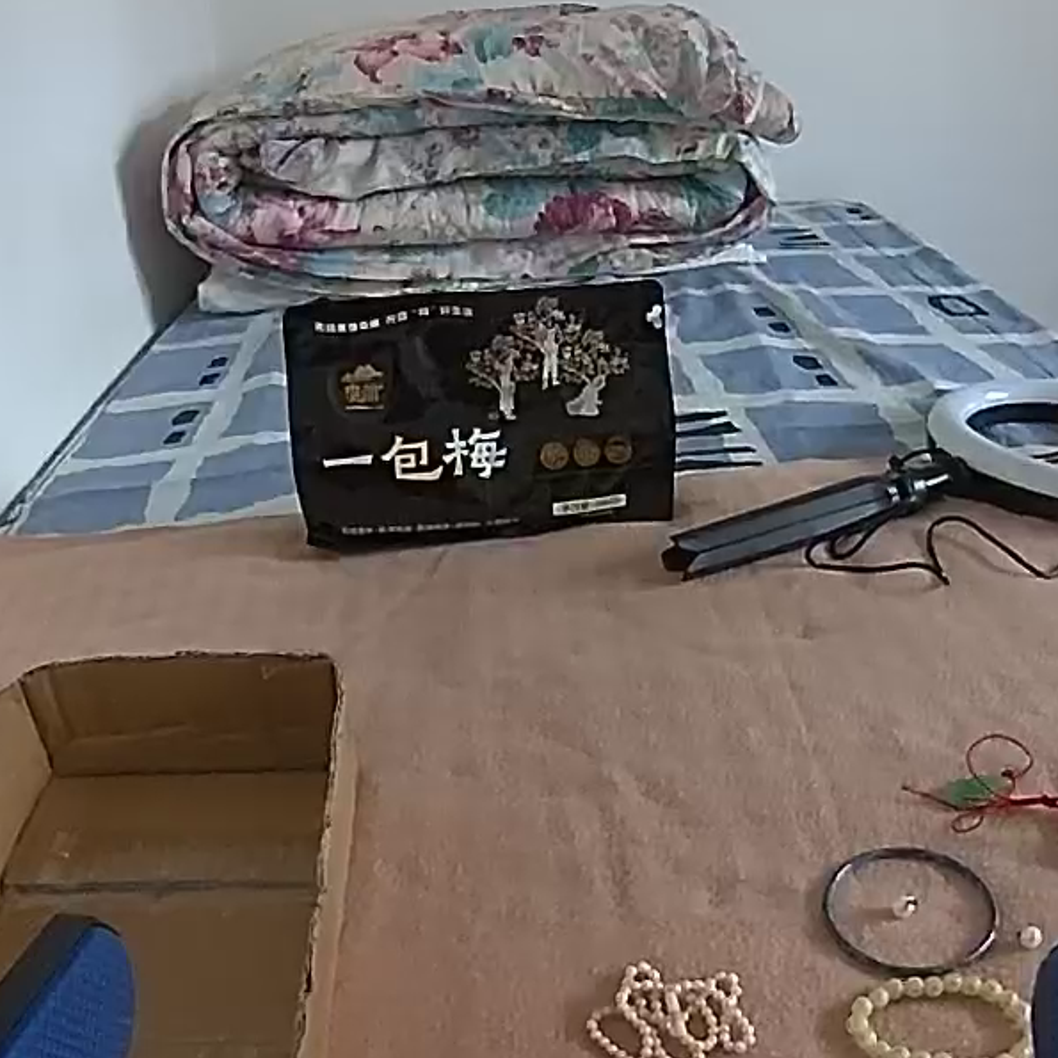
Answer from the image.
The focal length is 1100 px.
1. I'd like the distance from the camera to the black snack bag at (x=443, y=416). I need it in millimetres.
657
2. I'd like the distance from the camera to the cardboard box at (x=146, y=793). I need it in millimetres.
481
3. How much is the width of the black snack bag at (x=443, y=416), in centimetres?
15.0
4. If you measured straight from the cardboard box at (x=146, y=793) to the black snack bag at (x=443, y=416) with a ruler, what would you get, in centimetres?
29.6
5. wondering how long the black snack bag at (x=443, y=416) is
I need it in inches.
9.2
